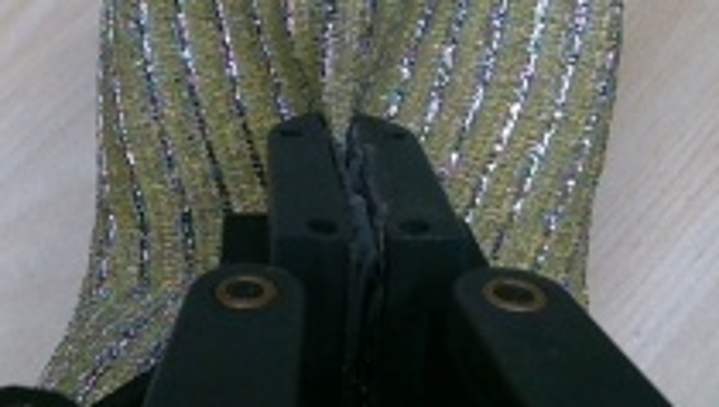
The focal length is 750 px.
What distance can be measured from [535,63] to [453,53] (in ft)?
0.048

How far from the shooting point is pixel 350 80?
0.129 meters

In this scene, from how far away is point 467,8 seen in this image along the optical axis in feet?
0.447

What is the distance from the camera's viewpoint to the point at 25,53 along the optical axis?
0.568ft

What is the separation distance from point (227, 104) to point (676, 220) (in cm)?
10.9

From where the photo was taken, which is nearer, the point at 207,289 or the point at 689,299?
the point at 207,289

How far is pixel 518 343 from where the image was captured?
2.71 inches

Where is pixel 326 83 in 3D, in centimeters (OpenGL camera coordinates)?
(-0.6, 2.1, -12.8)

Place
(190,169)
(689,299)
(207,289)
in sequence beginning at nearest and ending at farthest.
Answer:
1. (207,289)
2. (190,169)
3. (689,299)

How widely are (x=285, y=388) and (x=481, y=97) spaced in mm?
85

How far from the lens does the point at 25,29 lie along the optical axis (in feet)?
0.573

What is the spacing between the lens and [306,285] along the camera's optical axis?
0.083 meters

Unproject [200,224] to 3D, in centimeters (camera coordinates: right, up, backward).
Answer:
(-2.8, -0.4, -13.0)

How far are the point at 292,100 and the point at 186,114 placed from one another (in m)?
0.019

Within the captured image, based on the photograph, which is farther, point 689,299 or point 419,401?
point 689,299

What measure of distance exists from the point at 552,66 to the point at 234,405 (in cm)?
9.7

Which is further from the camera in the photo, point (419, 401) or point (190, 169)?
point (190, 169)

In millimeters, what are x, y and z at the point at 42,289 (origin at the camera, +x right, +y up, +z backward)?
(-71, -19, -162)

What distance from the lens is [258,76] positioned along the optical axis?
0.131 metres

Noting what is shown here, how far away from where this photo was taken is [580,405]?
2.43 inches

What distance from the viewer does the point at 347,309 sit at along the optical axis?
0.087m

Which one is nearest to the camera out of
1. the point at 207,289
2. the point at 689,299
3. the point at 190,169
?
the point at 207,289
